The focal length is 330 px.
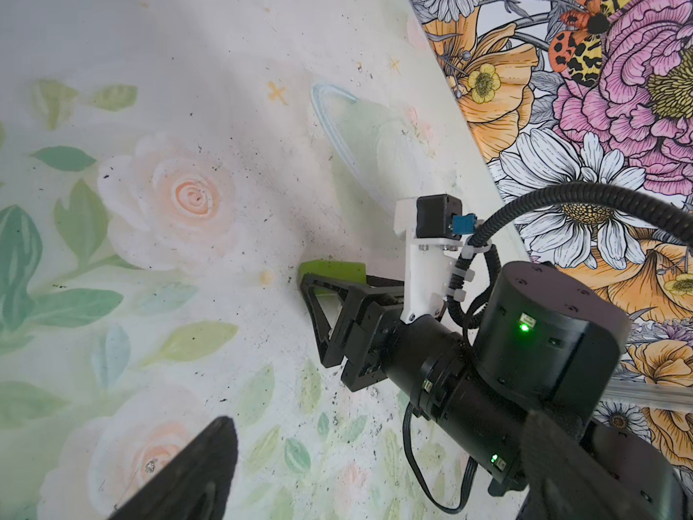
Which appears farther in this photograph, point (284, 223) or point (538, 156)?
point (538, 156)

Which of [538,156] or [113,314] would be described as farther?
[538,156]

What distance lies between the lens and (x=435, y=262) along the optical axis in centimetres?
25.3

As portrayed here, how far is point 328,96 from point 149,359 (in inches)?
11.59

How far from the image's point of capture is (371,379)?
258 millimetres

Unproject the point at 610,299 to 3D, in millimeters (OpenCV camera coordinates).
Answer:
(602, 83, 698)

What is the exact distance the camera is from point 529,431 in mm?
91

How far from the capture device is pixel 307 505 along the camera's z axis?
0.307 m

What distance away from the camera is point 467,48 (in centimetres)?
54.5

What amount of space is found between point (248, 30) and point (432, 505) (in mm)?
529

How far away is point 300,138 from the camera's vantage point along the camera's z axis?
346 mm

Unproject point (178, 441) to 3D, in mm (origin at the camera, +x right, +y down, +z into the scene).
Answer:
(-115, 117, 252)

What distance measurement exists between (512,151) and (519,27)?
0.651 ft

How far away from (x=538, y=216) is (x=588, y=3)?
0.358m

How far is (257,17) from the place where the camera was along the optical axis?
0.330m

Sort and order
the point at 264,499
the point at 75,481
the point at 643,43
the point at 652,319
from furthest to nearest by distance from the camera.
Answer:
the point at 652,319 > the point at 643,43 > the point at 264,499 > the point at 75,481

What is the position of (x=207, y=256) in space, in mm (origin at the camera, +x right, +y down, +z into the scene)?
(-107, -4, 277)

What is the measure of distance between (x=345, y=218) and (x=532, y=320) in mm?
244

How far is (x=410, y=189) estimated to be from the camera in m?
0.454

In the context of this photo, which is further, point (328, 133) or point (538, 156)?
point (538, 156)

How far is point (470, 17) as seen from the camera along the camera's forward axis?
0.514 m

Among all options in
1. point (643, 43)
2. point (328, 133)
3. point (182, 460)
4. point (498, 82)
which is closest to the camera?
point (182, 460)

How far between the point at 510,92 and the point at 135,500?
2.175 ft
